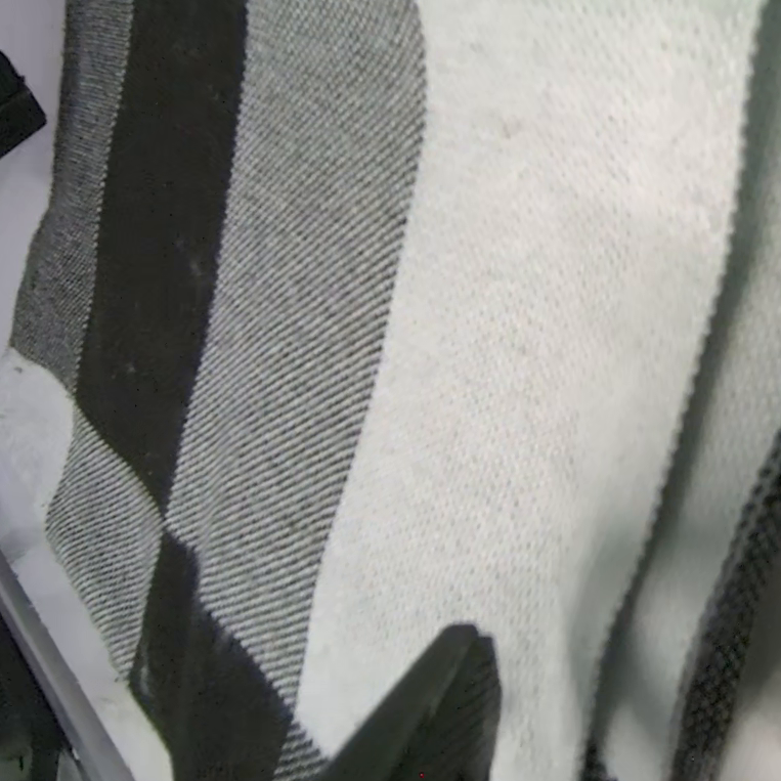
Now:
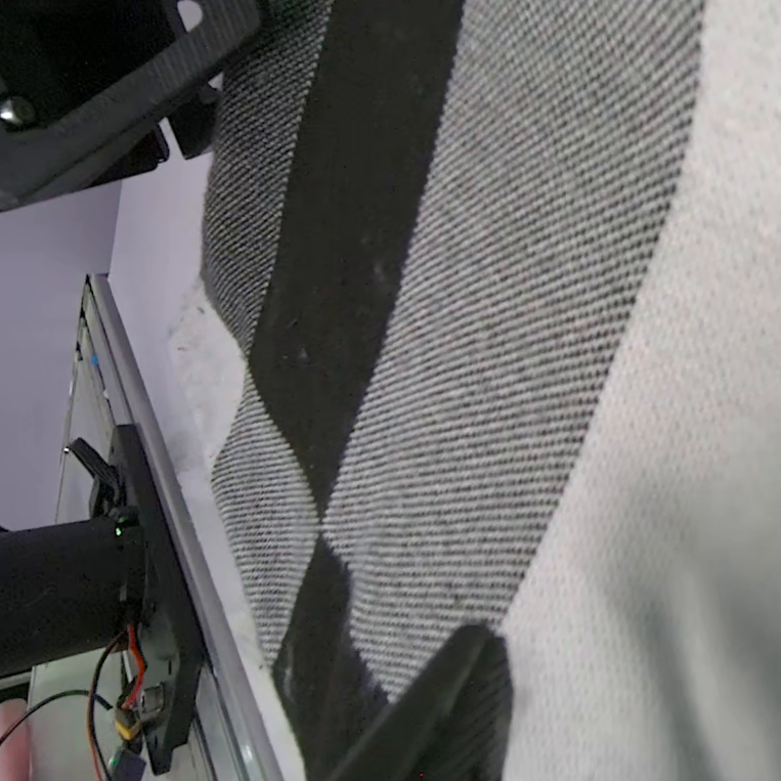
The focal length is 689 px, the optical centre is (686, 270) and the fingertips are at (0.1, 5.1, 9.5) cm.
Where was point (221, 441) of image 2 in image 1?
[53, 487]
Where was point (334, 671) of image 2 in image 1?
[188, 644]
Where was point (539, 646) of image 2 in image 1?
[364, 530]
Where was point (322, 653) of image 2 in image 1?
[177, 637]
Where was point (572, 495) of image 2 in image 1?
[378, 397]
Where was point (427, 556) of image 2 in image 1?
[264, 500]
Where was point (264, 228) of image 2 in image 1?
[81, 263]
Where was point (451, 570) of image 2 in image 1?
[286, 503]
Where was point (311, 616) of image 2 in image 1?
[163, 610]
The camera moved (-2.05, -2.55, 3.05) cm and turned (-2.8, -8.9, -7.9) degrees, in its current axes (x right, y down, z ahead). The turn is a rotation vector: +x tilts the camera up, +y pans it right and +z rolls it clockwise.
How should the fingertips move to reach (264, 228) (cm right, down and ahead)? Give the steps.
Match in image 1: (81, 263)
Lens distortion: small
Corrected for the turn = (81, 263) rotated by (2.8, 8.9, 7.9) degrees = (255, 164)
Parallax in y = 164 - 228 = -64 px
Pixels from centre = 164 - 270 = -106 px
Depth = (focal length * move down - pixels from centre * move ahead) / parallax = (689 * (-2.55) - (-106) * 3.05) / (-64) = (-1756.95 - (-323.3)) / (-64) = -1433.65 / (-64) = 22.4 cm
Right of the camera = (x - centre x) * depth / focal length = (264 - 686) * 22.4 / 689 = -13.7 cm
Down from the camera = (y - centre y) * depth / focal length = (228 - 270) * 22.4 / 689 = -1.4 cm
Offset = (right, down, depth) - fingertips = (-13.7, -1.4, 22.4) - (0.1, 5.1, 9.5) = (-13.8, -6.5, 12.9) cm
Is that point where the fingertips would close? no
